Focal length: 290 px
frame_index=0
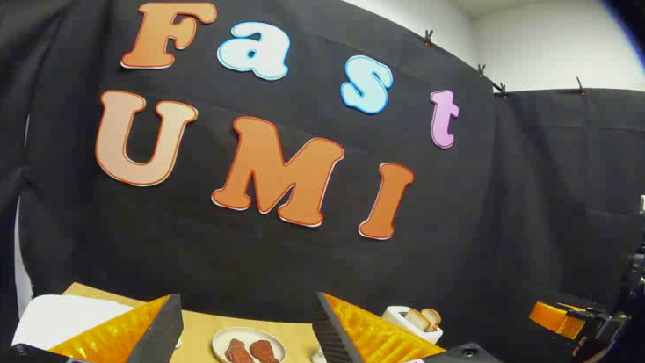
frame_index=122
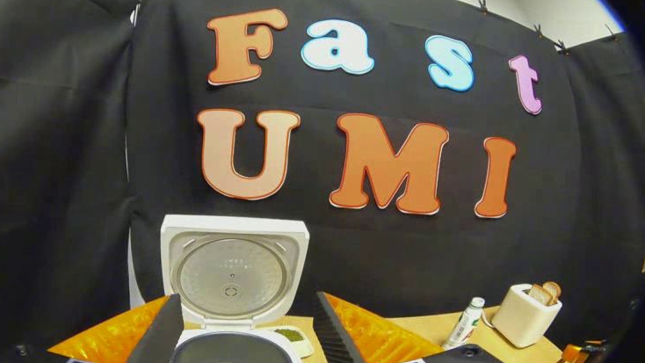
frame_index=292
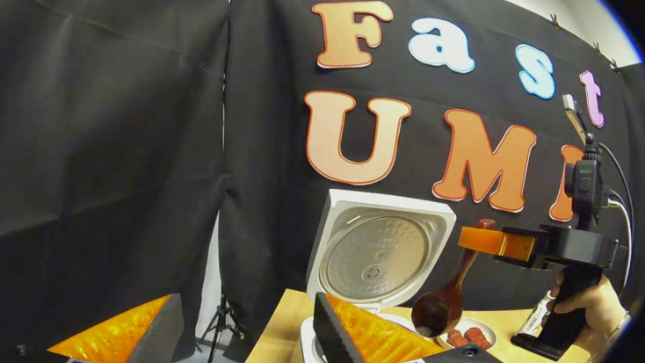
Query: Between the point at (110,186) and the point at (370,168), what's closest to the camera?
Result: the point at (110,186)
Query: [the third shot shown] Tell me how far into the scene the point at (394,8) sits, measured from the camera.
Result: ~83.7 cm
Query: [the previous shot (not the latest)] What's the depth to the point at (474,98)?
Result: ~85.3 cm
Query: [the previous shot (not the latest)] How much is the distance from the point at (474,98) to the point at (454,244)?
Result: ~56.0 cm
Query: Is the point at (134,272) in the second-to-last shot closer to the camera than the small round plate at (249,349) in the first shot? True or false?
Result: false
